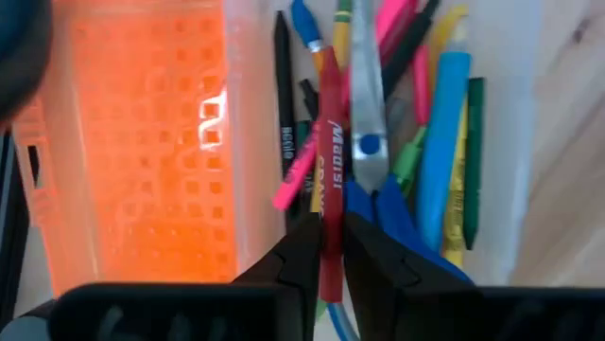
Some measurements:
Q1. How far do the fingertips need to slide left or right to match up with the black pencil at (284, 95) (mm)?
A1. 21 millimeters to the left

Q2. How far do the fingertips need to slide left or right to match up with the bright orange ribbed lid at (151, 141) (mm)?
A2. 115 millimeters to the left

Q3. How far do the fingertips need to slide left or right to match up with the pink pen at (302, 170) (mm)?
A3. 12 millimeters to the left

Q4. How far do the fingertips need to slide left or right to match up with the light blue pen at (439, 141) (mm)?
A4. 50 millimeters to the right

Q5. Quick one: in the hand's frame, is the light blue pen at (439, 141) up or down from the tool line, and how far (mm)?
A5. 23 millimeters up

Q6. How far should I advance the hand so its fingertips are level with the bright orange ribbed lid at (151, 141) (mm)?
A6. 107 millimeters

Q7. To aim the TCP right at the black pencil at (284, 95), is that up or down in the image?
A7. Up

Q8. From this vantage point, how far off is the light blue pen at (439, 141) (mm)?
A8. 136 millimeters

